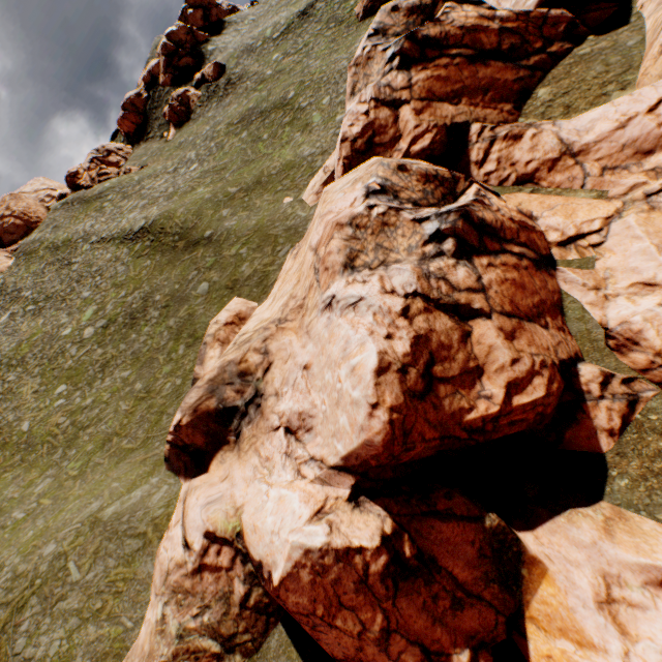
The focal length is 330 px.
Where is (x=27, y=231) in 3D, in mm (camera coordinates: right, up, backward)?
(-45487, 14956, -49594)

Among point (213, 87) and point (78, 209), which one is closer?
point (78, 209)

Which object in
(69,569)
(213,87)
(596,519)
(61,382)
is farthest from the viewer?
(213,87)

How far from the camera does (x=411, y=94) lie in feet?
66.5

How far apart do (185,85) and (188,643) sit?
234 feet

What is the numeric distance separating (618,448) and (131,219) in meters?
46.1

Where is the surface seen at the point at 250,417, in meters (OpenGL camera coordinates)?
(-3.96, -4.27, -16.36)

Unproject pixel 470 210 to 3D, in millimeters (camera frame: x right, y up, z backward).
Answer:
(5513, 4775, -13117)

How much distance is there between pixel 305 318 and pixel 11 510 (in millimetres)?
22022

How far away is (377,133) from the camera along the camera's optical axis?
21.2m

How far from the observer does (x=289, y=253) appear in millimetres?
24672

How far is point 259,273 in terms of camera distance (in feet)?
83.3

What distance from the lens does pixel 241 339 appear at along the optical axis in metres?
19.7

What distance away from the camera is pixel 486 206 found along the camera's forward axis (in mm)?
14195

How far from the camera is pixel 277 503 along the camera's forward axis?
40.8 feet

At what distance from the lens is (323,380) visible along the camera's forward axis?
44.2 ft

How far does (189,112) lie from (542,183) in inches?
2209

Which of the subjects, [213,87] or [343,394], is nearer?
[343,394]

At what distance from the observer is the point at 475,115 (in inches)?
783

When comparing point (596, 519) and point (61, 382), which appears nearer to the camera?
point (596, 519)

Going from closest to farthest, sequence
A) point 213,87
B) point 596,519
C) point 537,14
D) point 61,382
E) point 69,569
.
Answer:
point 596,519
point 69,569
point 537,14
point 61,382
point 213,87

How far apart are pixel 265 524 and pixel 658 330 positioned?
15.2m

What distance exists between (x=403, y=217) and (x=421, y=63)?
14257mm
